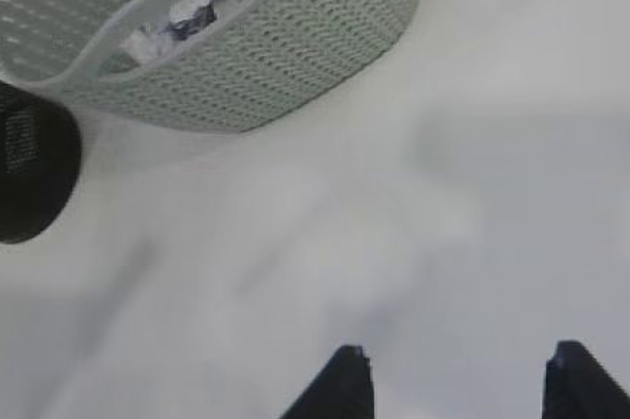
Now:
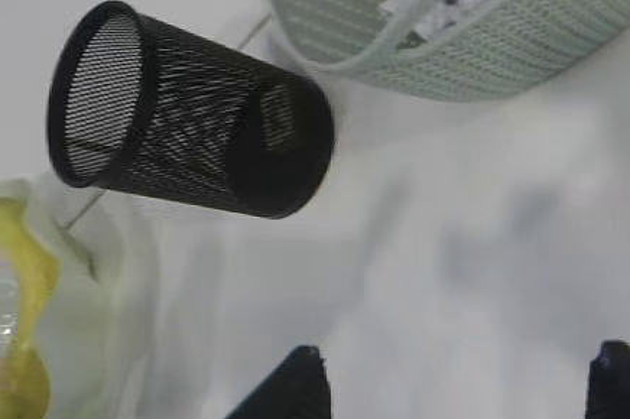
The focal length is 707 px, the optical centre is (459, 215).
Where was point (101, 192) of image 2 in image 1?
out of view
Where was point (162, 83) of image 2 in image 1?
out of view
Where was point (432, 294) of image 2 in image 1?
[162, 318]
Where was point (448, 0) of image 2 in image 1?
[178, 37]
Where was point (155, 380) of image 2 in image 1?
out of view
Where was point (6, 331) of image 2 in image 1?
out of view
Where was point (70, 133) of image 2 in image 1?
out of view
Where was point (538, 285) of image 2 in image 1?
[258, 307]
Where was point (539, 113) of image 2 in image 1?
[272, 149]
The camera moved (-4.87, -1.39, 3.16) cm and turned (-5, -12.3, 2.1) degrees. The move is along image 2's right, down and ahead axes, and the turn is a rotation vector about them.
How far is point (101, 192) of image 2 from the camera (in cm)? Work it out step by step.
Same point in image 1: out of view, so can't triangulate
Estimated depth ≈ 50.1 cm
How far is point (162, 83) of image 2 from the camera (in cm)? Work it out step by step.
Same point in image 1: out of view, so can't triangulate
Estimated depth ≈ 28.7 cm
